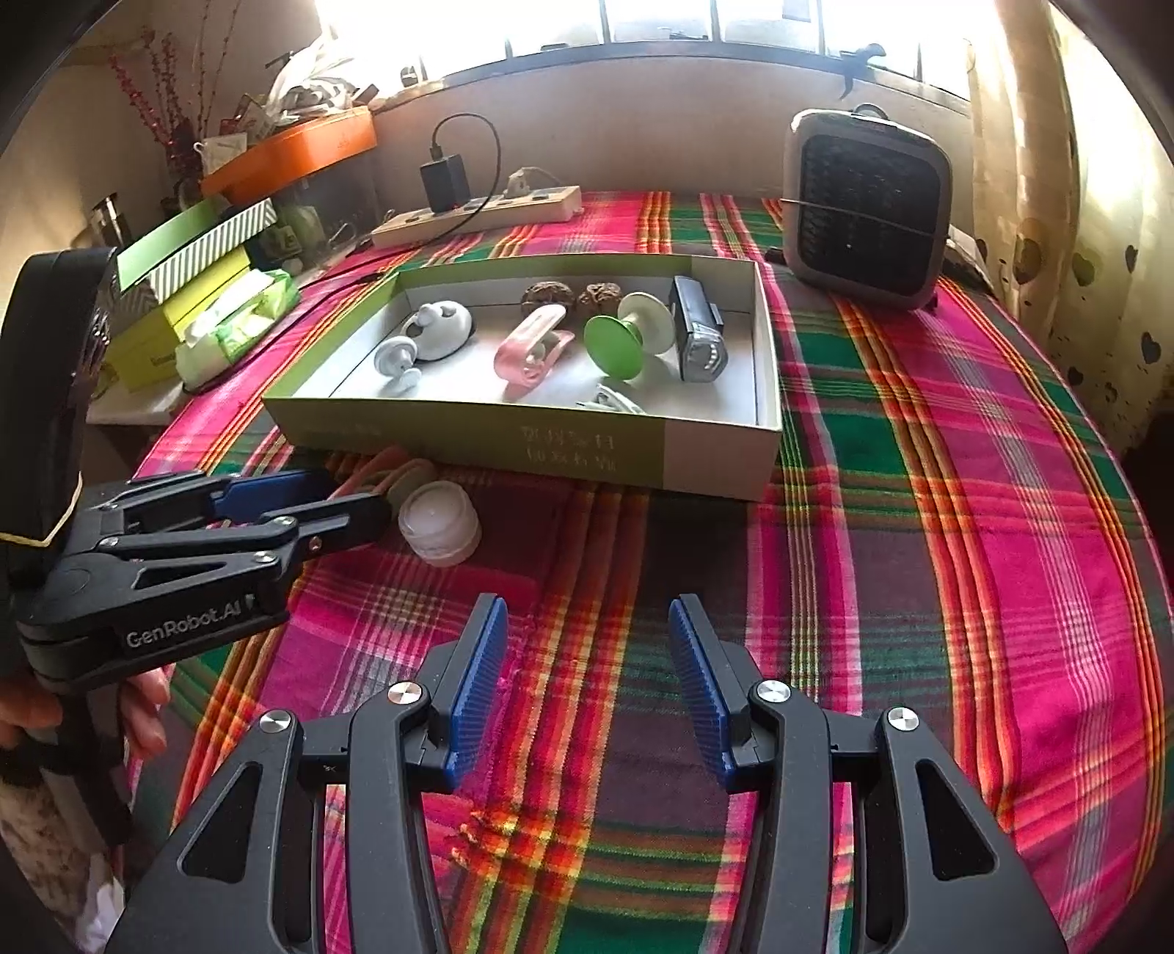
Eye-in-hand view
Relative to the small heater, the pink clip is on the left in the image.
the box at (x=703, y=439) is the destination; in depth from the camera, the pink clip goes closer
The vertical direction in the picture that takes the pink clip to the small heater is up.
